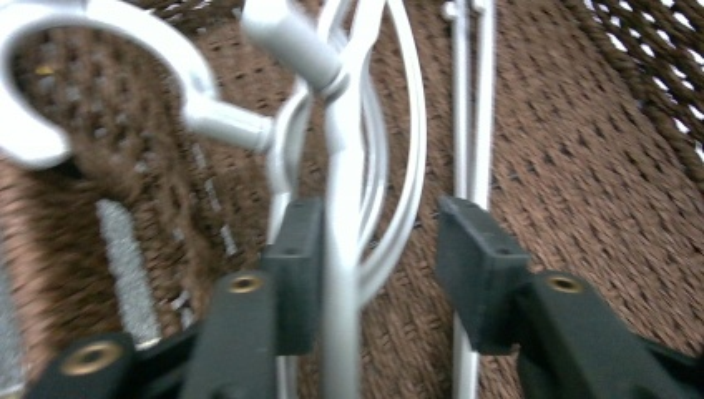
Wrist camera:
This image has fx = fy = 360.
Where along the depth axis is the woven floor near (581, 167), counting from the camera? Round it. About 0.19 m
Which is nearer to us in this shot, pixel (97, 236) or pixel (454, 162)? Pixel (97, 236)
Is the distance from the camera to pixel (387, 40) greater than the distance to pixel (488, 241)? Yes
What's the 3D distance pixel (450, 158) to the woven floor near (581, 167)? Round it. About 0.07 m
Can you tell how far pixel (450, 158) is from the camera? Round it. About 0.20 m
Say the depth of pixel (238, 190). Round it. About 0.20 m
